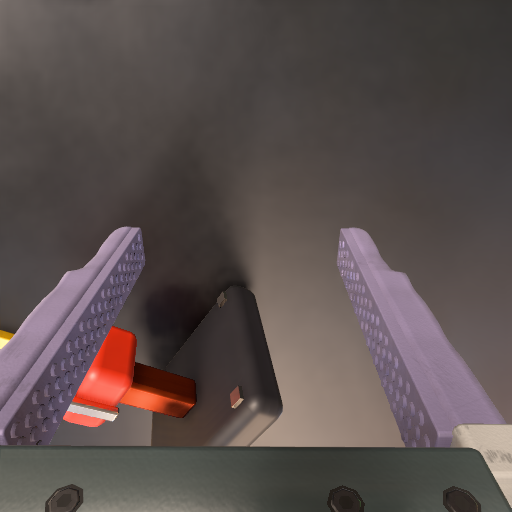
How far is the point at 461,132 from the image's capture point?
313mm

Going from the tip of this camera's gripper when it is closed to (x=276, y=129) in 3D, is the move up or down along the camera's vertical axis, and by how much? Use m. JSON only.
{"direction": "up", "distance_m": 0.086}

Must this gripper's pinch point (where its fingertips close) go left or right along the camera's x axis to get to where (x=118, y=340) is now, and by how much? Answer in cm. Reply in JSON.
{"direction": "left", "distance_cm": 9.1}

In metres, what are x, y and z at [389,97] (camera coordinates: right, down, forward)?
(0.096, -0.113, 0.288)

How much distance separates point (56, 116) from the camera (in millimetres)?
258

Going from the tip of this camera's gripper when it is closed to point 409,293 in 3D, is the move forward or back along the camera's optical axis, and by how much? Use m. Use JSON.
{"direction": "back", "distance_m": 0.050}

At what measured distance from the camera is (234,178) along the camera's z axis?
0.302m

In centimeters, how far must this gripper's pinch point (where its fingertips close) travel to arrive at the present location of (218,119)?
14.2

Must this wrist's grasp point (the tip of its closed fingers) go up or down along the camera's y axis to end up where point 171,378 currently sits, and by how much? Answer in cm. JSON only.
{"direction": "down", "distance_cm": 9.9}

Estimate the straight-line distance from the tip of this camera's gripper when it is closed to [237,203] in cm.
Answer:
15.1

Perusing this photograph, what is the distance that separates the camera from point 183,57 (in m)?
0.252

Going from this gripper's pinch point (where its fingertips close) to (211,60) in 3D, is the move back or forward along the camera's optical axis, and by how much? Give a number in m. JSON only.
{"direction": "forward", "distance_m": 0.087}

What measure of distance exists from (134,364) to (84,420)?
0.049m

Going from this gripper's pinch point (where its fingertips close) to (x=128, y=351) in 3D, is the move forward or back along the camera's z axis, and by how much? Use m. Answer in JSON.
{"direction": "forward", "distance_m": 0.115}

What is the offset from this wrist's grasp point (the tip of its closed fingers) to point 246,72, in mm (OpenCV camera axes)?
(0, -116, 94)

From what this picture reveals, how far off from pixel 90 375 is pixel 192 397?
8.4cm

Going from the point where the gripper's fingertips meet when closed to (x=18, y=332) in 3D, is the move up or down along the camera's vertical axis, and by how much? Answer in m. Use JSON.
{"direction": "down", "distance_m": 0.024}

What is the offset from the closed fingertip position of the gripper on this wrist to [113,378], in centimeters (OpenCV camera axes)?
(-8.6, 8.4, 9.3)

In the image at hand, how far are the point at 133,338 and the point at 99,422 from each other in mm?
60

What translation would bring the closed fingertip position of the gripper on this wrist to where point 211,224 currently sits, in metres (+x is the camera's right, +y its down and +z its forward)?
(-0.029, -0.021, 0.153)
